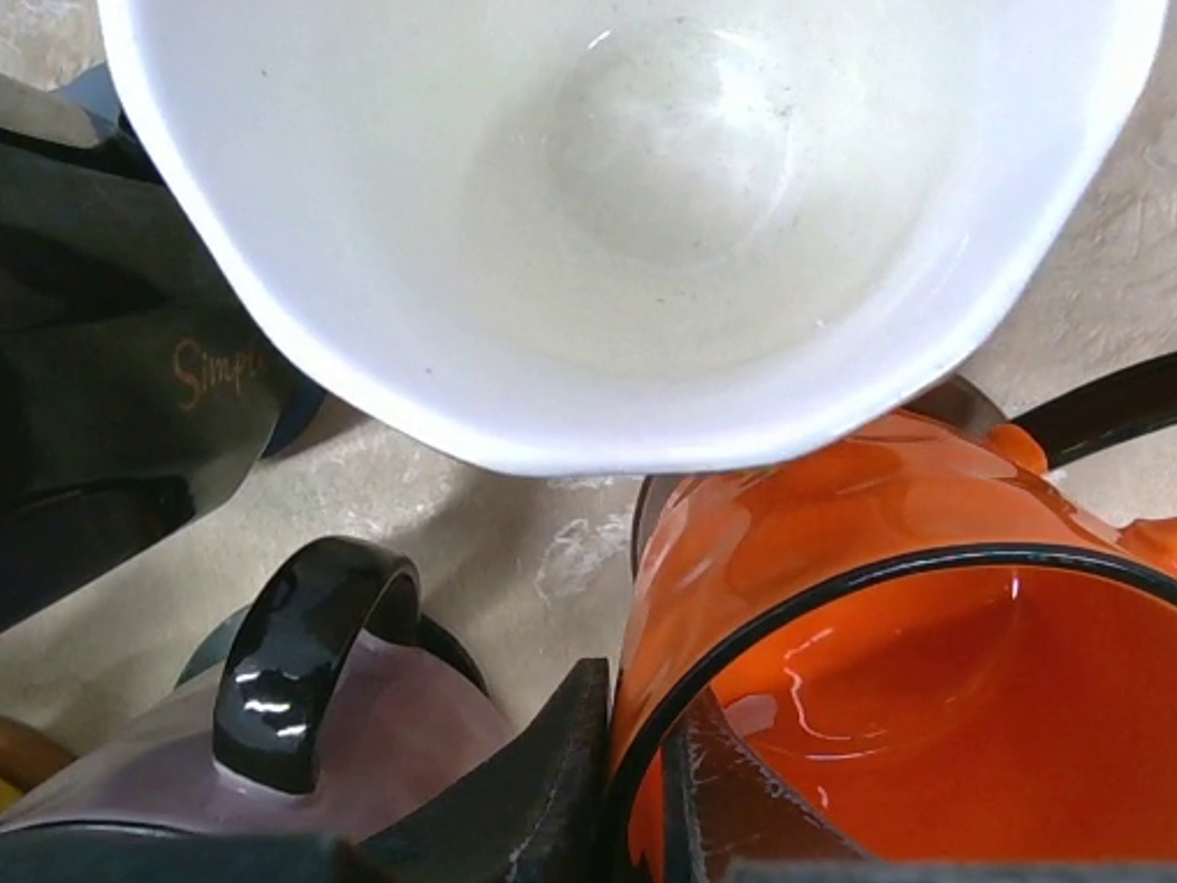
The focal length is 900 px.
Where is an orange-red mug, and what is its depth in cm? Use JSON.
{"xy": [985, 673], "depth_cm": 17.2}
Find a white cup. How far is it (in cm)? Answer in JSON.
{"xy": [582, 216], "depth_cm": 18.3}
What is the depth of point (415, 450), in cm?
19.8
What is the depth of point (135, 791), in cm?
12.8
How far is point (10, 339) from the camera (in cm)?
9.3
